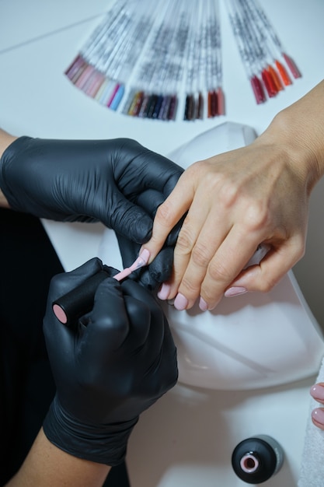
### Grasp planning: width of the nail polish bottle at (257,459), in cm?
3.5 centimeters

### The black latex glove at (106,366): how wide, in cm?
8.9 centimeters

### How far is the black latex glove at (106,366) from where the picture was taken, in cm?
48.0 centimeters

